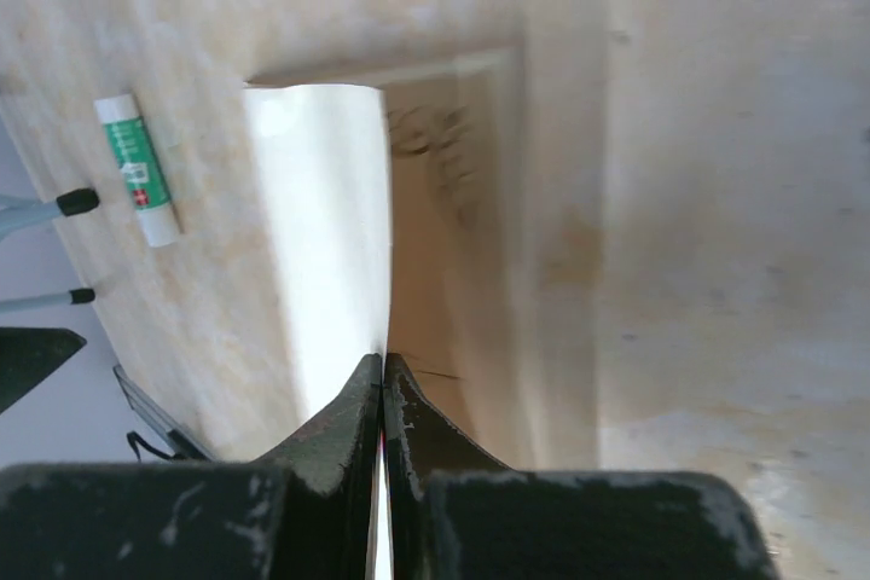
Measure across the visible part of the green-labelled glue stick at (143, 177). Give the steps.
Actual size ≈ 8.1 cm
Endpoints: (112, 97), (168, 243)
Size in pixels = √((168 − 112)² + (243 − 97)²) = 156 px
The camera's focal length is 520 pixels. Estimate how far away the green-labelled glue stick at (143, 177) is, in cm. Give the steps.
Distance = focal length × actual size / size in pixels = 520 × 8.1 / 156 = 27.0 cm
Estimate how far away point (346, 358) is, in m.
0.23
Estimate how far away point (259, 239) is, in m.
0.24
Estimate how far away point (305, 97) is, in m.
0.17
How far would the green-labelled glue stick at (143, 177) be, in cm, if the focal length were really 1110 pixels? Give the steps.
Distance = focal length × actual size / size in pixels = 1110 × 8.1 / 156 = 57.6 cm
